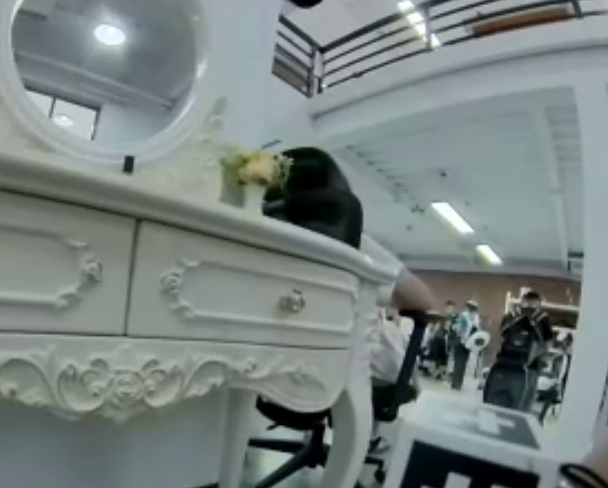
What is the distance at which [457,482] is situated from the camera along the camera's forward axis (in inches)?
4.05

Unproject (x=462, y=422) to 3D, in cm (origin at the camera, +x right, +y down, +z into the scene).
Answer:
(7.1, 7.2, 12.6)

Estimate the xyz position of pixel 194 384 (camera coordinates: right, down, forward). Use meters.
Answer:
(-0.123, 0.158, 0.343)

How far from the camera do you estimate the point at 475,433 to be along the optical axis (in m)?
0.115

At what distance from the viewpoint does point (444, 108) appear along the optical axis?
284.4 cm

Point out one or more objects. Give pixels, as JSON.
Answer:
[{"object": "oval mirror", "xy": [103, 34]}]

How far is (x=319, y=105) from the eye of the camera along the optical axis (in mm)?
3763

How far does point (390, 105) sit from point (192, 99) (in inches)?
108.97

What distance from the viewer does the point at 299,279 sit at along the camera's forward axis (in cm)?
45.3

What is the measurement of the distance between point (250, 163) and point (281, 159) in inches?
3.27

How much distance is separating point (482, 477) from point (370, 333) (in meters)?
0.526

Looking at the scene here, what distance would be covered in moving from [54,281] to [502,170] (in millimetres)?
4692

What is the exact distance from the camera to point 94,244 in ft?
0.915

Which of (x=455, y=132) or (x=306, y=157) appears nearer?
(x=306, y=157)

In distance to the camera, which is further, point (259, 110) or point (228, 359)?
point (259, 110)

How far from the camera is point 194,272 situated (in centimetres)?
35.5

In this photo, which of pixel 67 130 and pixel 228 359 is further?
pixel 67 130

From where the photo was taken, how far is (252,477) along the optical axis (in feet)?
3.449
